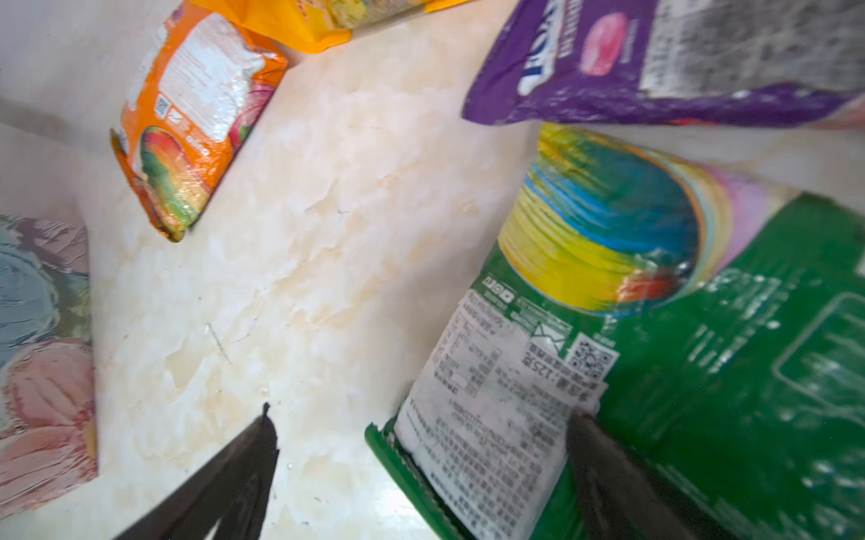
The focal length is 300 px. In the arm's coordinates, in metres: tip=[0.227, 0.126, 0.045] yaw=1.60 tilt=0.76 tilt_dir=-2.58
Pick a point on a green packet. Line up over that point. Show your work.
Green packet: at (662, 304)
Spot straight below the gripper: (431, 417)
Error right in the image ≈ 0.068 m
Error up in the image ≈ 0.035 m
Image right, in the arm's axes = (cos(yaw), sin(yaw)) = (cos(1.60), sin(1.60)) = (-0.029, 1.000)
Image up, in the arm's axes = (-sin(yaw), cos(yaw)) = (-1.000, -0.029)
Move = error right * image right + error up * image up = 0.068 * (-0.029, 1.000) + 0.035 * (-1.000, -0.029) = (-0.037, 0.067) m
Goal = tip + move = (0.227, 0.126) + (-0.037, 0.067) = (0.190, 0.193) m
Length of the move = sqrt((-0.037)^2 + 0.067^2) = 0.077 m
Already lined up (within 0.02 m)? 0.077 >= 0.02, so no
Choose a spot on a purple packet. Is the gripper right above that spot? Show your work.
Purple packet: at (755, 62)
Spot straight below the gripper: (431, 417)
Error right in the image ≈ 0.093 m
Error up in the image ≈ 0.092 m
Image right, in the arm's axes = (cos(yaw), sin(yaw)) = (cos(1.60), sin(1.60)) = (-0.029, 1.000)
Image up, in the arm's axes = (-sin(yaw), cos(yaw)) = (-1.000, -0.029)
Move = error right * image right + error up * image up = 0.093 * (-0.029, 1.000) + 0.092 * (-1.000, -0.029) = (-0.095, 0.090) m
Goal = tip + move = (0.227, 0.126) + (-0.095, 0.090) = (0.132, 0.216) m
Length of the move = sqrt((-0.095)^2 + 0.090^2) = 0.131 m
Lined up (within 0.02 m)? 0.131 >= 0.02, so no
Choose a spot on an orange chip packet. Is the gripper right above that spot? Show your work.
Orange chip packet: at (211, 72)
Spot straight below the gripper: (431, 417)
Error right in the image ≈ -0.145 m
Error up in the image ≈ 0.172 m
Image right, in the arm's axes = (cos(yaw), sin(yaw)) = (cos(1.60), sin(1.60)) = (-0.029, 1.000)
Image up, in the arm's axes = (-sin(yaw), cos(yaw)) = (-1.000, -0.029)
Move = error right * image right + error up * image up = -0.145 * (-0.029, 1.000) + 0.172 * (-1.000, -0.029) = (-0.168, -0.150) m
Goal = tip + move = (0.227, 0.126) + (-0.168, -0.150) = (0.059, -0.024) m
Length of the move = sqrt((-0.168)^2 + (-0.150)^2) = 0.225 m
Lined up (within 0.02 m)? 0.225 >= 0.02, so no
